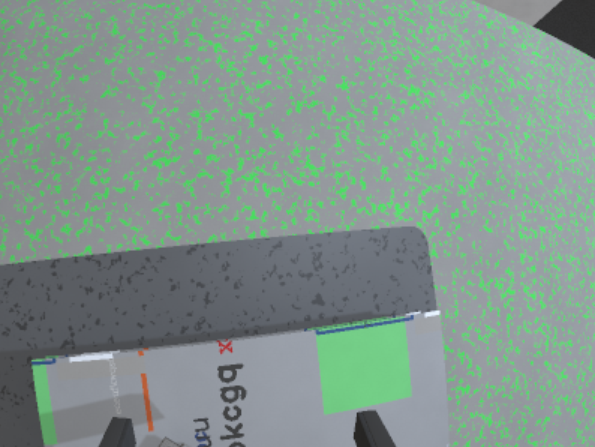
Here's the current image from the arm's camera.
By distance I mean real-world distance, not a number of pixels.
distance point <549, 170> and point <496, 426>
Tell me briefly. I get 19.7 cm.
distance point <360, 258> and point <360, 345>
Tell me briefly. I get 5.4 cm.
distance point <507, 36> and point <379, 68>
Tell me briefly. I get 15.0 cm.
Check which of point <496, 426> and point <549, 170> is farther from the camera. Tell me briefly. Point <549, 170> is the more distant one.
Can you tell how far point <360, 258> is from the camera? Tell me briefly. Around 24.8 cm.
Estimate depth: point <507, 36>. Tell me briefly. Roughly 32.9 cm.
